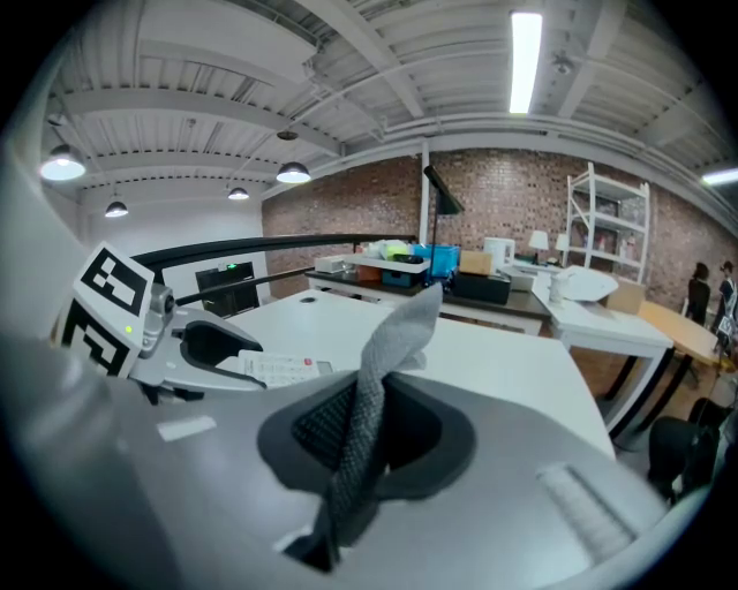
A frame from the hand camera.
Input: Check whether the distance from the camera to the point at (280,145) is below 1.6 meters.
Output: No.
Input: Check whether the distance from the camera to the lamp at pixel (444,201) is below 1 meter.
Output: Yes.
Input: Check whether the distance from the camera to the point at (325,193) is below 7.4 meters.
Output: Yes.
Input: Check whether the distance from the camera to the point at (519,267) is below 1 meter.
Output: No.
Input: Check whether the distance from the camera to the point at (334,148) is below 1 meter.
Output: No.
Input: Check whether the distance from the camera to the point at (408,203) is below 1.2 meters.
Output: No.
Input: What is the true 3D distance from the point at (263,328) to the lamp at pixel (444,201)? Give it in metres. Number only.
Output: 0.79
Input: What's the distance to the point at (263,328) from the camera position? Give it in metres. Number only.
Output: 0.36
